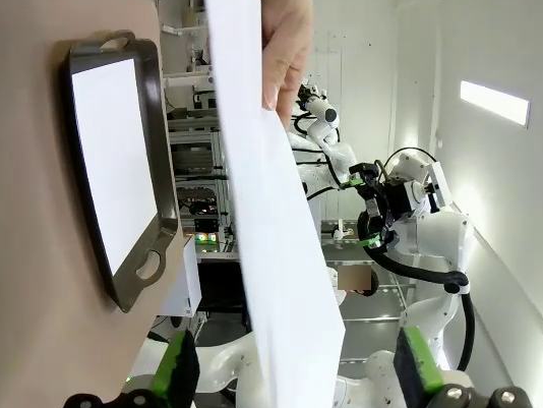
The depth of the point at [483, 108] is 270.6 centimeters.
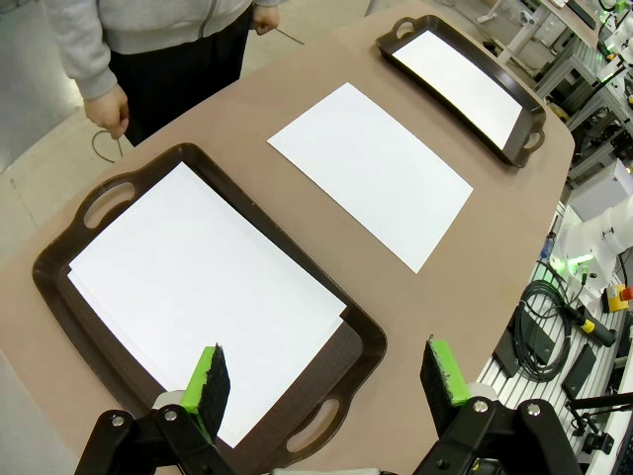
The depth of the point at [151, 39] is 50.2 centimeters.
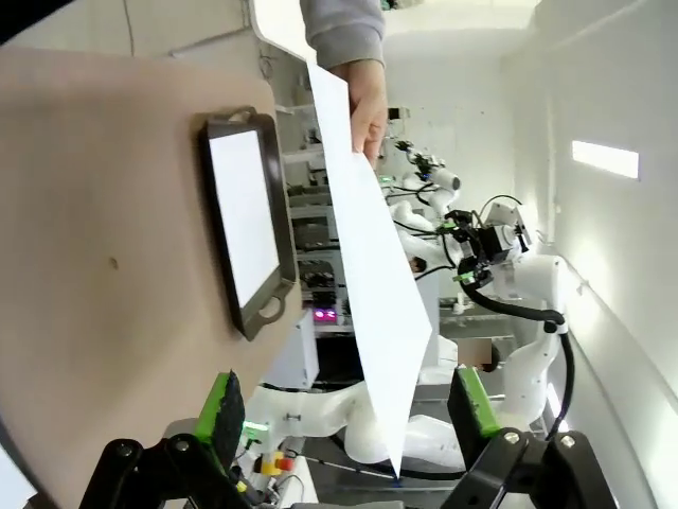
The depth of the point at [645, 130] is 185.7 centimeters.
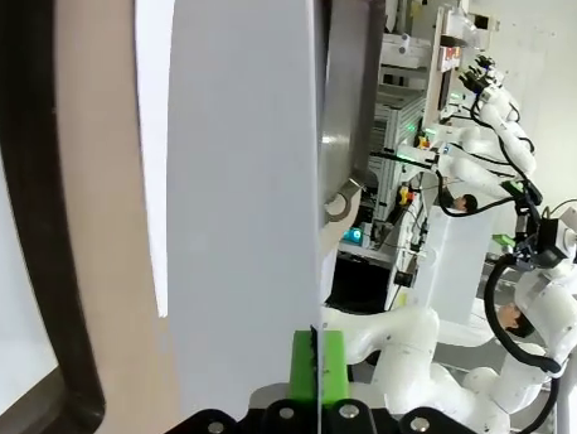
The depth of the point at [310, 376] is 11.6 centimeters.
